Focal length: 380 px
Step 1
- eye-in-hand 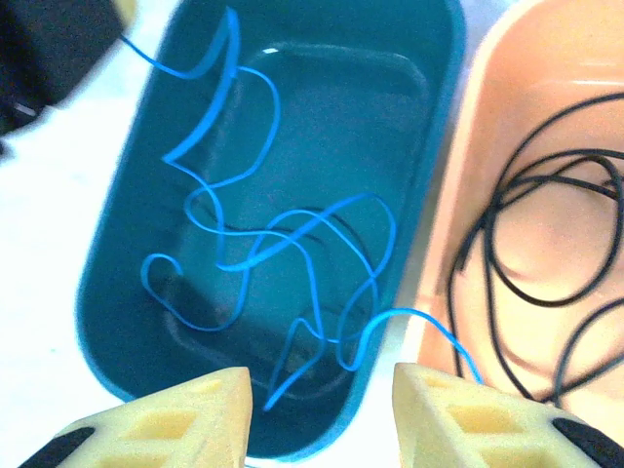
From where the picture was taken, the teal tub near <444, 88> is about 16 centimetres away.
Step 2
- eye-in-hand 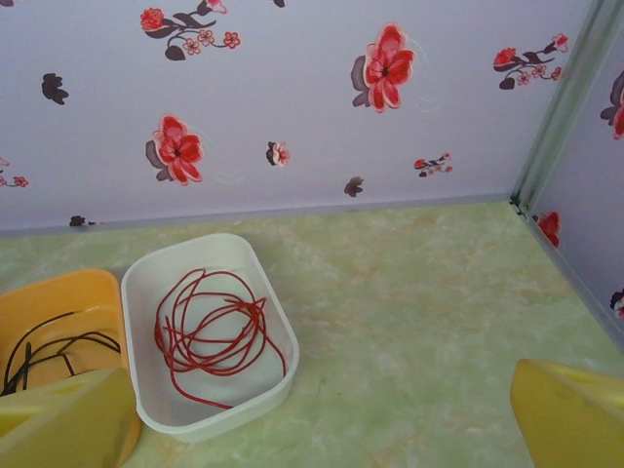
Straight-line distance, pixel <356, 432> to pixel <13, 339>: 42 centimetres.
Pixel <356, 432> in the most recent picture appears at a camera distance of 39 centimetres.
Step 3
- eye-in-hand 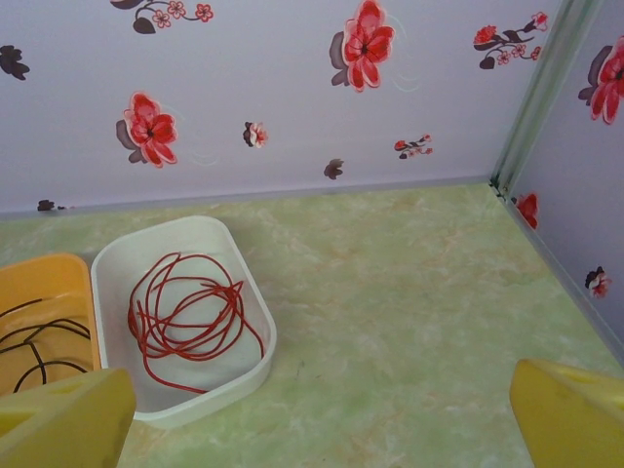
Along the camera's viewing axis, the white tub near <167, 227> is 49 centimetres out.
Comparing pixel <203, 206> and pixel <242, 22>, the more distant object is pixel <203, 206>.
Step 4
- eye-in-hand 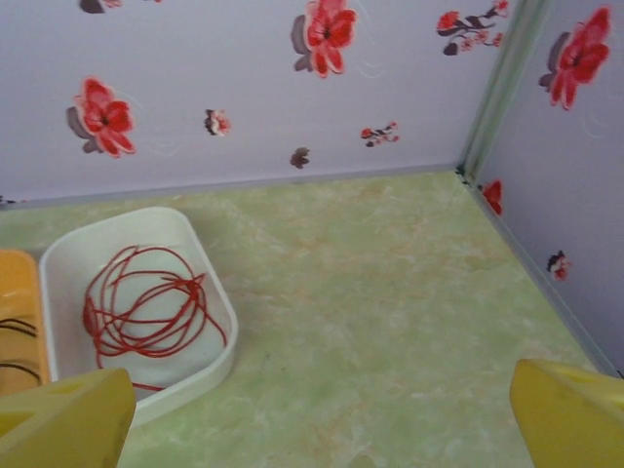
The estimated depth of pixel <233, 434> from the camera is 36 centimetres.
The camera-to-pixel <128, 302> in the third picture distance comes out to 47 centimetres.
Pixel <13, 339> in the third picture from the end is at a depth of 46 centimetres.
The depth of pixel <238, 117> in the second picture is 56 centimetres.
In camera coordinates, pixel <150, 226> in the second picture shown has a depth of 65 centimetres.
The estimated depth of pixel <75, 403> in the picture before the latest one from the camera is 7 centimetres.
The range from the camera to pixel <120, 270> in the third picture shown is 48 centimetres.
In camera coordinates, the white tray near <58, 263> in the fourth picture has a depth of 43 centimetres.
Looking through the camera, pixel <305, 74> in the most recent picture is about 54 centimetres away.
